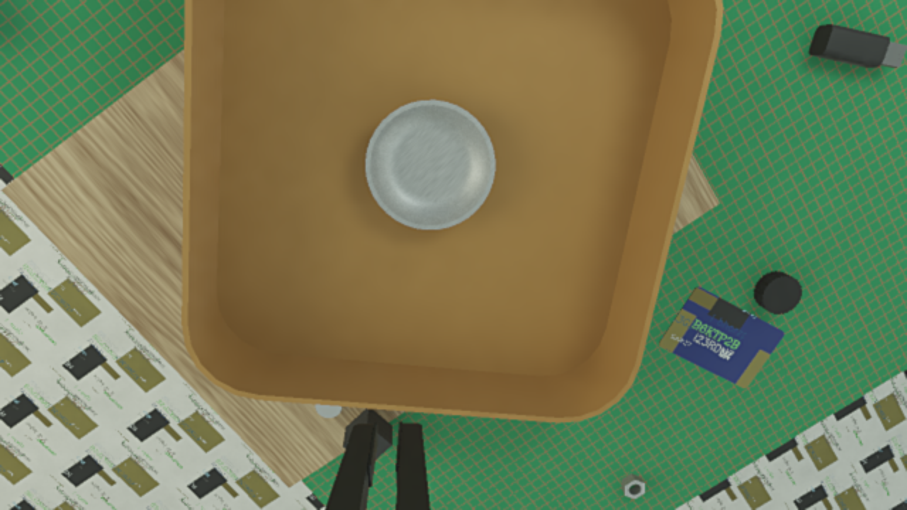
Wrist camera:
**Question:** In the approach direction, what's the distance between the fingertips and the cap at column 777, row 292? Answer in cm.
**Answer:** 27.1

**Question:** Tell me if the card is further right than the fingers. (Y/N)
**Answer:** Y

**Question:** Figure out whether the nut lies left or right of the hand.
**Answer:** right

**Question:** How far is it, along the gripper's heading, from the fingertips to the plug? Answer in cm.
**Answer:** 27.5

